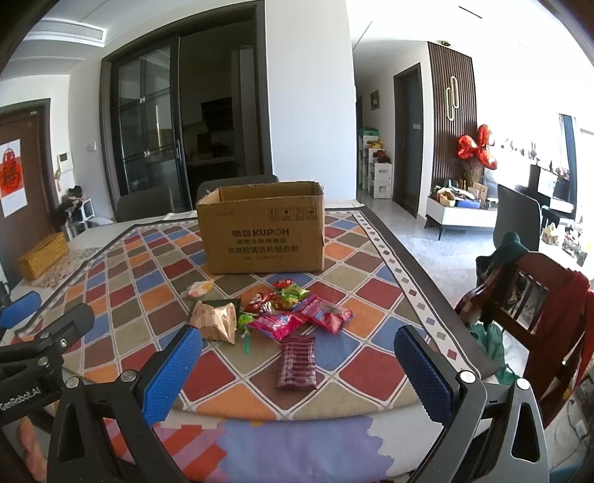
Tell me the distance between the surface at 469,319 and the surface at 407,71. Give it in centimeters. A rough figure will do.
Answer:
331 centimeters
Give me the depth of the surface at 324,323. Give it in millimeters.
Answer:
310 millimeters
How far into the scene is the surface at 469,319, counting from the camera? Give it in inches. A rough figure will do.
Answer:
17 inches
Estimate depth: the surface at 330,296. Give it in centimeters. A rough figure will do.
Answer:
38 centimeters
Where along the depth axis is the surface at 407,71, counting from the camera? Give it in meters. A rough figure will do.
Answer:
2.30 meters
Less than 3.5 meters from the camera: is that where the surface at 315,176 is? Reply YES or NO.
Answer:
YES
